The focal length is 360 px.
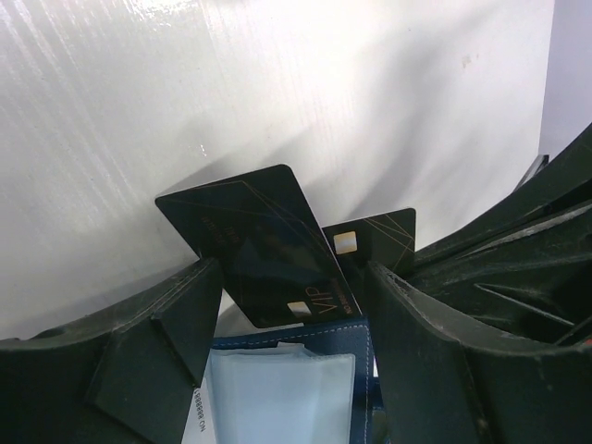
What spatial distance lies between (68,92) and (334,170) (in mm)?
130

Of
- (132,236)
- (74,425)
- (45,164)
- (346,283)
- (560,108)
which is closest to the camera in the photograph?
(74,425)

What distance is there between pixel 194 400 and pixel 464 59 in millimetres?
311

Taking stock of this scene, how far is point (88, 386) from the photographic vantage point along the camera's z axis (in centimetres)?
6.1

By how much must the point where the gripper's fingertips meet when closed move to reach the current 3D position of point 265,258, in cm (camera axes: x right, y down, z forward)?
(-0.8, -0.2, -0.6)

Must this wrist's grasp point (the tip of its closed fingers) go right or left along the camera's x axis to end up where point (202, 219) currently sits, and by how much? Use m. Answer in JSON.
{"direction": "left", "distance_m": 0.030}

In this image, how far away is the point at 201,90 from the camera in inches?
5.30

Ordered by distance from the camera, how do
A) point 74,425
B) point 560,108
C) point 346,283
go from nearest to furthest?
point 74,425 < point 346,283 < point 560,108

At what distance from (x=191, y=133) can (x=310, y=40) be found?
0.249ft

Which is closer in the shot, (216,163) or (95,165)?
(95,165)

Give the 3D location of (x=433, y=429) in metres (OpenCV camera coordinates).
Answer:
(0.029, 0.044, 0.074)

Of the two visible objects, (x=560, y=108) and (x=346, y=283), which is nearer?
(x=346, y=283)

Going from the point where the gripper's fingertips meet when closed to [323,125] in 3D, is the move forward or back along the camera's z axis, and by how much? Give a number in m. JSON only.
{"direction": "forward", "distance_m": 0.037}

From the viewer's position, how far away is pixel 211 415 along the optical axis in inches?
6.43

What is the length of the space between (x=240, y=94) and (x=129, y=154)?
5.2 cm

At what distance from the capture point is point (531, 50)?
1.384ft

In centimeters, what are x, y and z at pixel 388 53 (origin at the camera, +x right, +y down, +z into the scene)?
(5.6, -10.1, 21.5)

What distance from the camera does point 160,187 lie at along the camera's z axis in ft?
0.43

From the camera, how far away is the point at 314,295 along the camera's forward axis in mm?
156

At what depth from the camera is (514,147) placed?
1.499 ft

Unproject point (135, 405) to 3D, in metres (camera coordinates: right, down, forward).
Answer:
(-0.035, 0.040, 0.078)

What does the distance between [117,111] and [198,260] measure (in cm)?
5.9

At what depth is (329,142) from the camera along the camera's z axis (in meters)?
0.19

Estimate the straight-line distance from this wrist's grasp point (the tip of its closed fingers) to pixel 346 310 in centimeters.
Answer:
3.8

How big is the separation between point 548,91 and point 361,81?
1.648 ft

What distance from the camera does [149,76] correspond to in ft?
0.40

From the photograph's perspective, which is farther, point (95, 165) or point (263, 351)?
point (263, 351)
